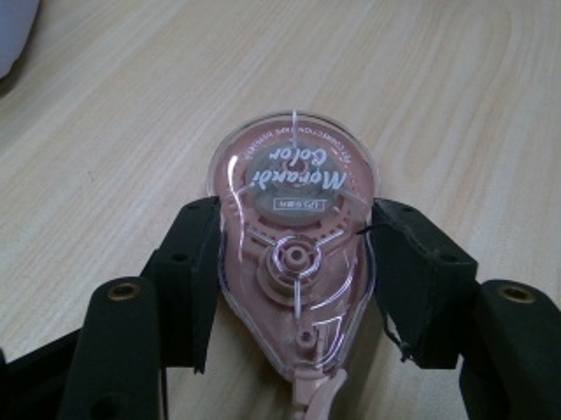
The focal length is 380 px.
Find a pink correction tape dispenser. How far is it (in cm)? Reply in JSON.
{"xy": [291, 177], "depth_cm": 9.6}
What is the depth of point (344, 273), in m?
0.089
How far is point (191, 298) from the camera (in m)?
0.071
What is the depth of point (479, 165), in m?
0.136
